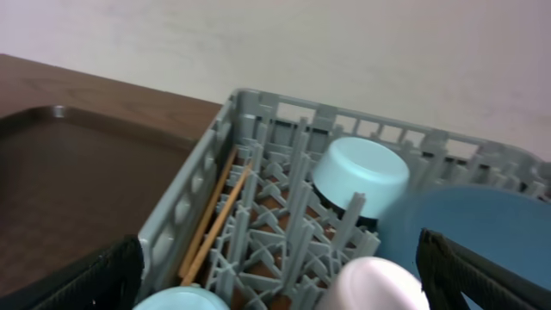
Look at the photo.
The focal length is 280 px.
Is the camera more than 16 centimetres away from point column 213, row 274? Return a boolean.
Answer: True
Can you tell me which is farther away, point column 126, row 193 or point column 203, row 165?
Answer: Point column 126, row 193.
Tell me how far it is between point column 203, row 165 and point column 445, row 149.
Answer: 39.3 centimetres.
Depth of point column 398, row 292 from the viewer?
Answer: 15.9 centimetres.
Point column 445, row 149 is less than 100 centimetres from camera, true? Return a boolean.
Answer: True
In the actual world, point column 285, row 146 is how far from point column 398, row 292?
Answer: 32.3 centimetres.
Point column 126, row 193 is how far from point column 236, row 29?
Answer: 37.5 centimetres.
